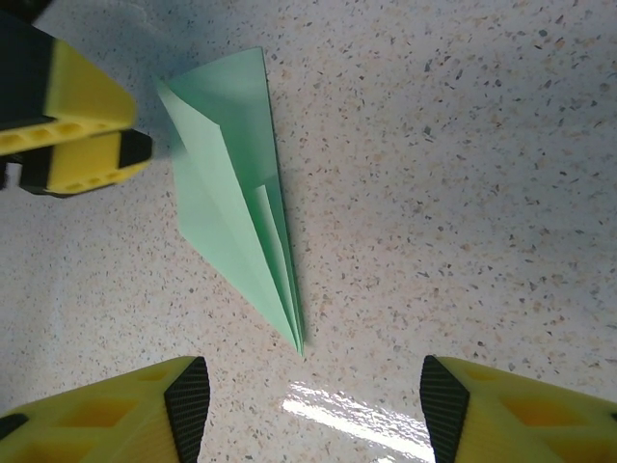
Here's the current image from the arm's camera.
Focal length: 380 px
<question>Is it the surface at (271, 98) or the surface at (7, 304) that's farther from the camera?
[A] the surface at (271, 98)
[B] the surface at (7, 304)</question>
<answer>[B] the surface at (7, 304)</answer>
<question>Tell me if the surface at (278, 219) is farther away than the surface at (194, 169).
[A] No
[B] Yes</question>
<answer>[A] No</answer>
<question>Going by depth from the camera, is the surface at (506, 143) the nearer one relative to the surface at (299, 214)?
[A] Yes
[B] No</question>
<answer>[A] Yes</answer>
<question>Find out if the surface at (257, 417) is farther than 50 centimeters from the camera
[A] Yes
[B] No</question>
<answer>[B] No</answer>
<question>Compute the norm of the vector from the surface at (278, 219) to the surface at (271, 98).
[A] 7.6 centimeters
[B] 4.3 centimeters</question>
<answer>[A] 7.6 centimeters</answer>
